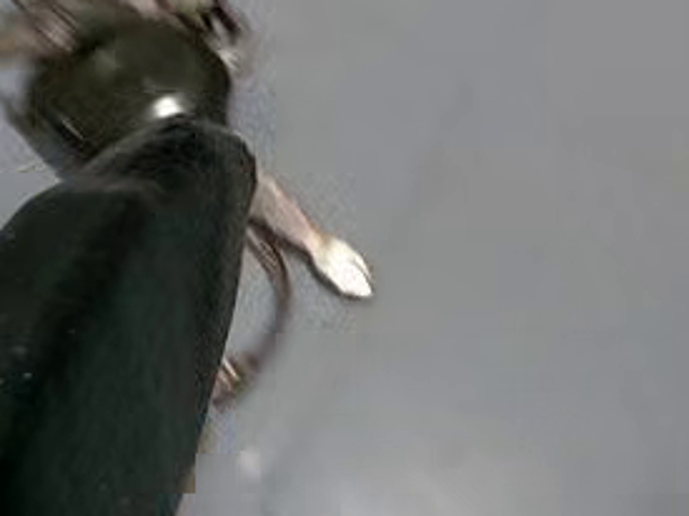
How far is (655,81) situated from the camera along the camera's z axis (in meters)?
0.22

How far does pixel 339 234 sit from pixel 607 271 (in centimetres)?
4.9

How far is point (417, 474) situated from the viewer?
0.16m

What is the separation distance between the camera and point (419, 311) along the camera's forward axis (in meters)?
0.17

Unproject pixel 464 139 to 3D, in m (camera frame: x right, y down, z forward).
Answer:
(0.024, -0.024, 0.200)

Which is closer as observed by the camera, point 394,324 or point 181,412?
point 181,412

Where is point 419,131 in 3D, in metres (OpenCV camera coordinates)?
(0.015, -0.025, 0.201)

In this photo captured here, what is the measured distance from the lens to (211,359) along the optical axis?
9.8 centimetres

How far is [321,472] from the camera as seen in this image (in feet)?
0.51

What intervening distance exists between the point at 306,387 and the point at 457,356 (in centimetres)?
2.5

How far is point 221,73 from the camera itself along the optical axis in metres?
0.20

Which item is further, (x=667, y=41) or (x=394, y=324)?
(x=667, y=41)

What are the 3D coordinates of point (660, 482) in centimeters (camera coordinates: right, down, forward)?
(4.9, 3.5, 15.7)

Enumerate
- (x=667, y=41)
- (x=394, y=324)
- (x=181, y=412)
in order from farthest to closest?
1. (x=667, y=41)
2. (x=394, y=324)
3. (x=181, y=412)

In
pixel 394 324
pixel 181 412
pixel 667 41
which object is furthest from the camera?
pixel 667 41

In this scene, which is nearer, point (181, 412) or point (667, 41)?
point (181, 412)

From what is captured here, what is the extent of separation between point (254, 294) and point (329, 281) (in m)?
0.01

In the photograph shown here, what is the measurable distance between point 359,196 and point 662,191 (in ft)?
0.20

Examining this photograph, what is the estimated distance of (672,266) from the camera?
18.3 cm

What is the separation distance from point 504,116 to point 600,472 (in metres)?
0.08

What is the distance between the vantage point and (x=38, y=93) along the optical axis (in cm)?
19.2

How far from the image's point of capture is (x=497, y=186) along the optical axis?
0.19 m

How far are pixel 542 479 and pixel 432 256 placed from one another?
0.145ft
